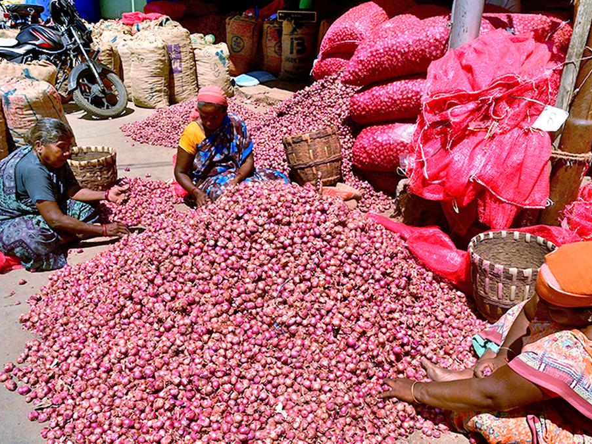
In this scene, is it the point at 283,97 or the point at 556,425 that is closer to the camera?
the point at 556,425

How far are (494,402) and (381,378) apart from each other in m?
0.57

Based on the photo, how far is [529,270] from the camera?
2.26 meters

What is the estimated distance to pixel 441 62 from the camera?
3147mm

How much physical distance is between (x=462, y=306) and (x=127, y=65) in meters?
5.74

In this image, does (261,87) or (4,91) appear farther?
(261,87)

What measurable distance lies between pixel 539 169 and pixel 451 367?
1363mm

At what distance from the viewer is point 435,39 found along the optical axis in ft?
11.3

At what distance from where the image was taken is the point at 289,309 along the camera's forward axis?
86.0 inches

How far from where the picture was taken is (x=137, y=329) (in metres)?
2.18

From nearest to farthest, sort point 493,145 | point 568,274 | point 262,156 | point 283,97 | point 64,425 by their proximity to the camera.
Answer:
point 568,274 → point 64,425 → point 493,145 → point 262,156 → point 283,97

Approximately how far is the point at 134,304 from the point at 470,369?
159 centimetres

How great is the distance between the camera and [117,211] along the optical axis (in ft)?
11.9

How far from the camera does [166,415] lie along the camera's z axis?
73.5 inches

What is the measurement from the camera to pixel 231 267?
2.29 metres

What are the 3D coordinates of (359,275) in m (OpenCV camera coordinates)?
(0.32, 0.27, 2.37)

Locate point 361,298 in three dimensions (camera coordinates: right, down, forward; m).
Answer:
(0.32, 0.37, 2.30)

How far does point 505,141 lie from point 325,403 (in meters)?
1.89

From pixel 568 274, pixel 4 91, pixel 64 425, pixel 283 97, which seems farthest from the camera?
pixel 283 97

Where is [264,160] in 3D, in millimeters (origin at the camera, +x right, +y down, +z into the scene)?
(-298, -577, 4393)

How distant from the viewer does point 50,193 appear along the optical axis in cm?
284

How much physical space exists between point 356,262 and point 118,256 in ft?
4.40

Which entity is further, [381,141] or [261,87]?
[261,87]
